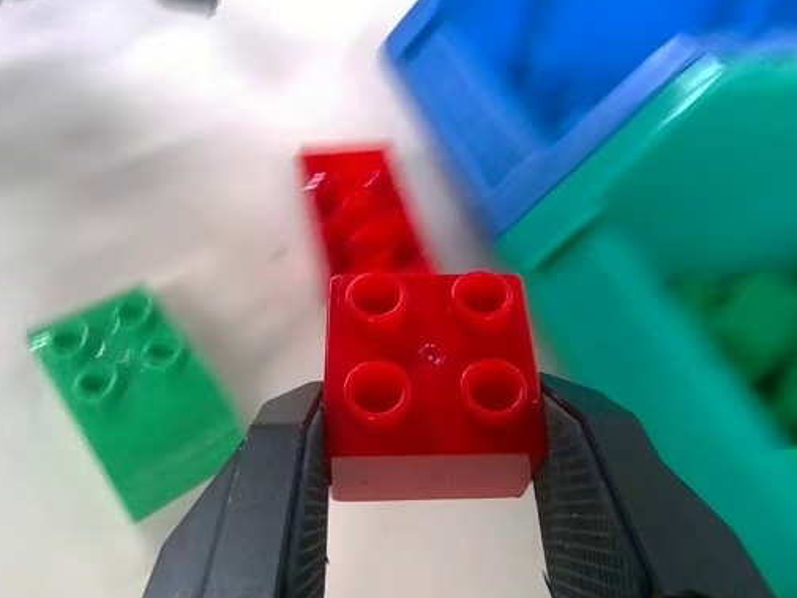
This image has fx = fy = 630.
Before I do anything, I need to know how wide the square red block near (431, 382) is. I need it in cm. 3.2
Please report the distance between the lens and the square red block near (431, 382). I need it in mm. 92
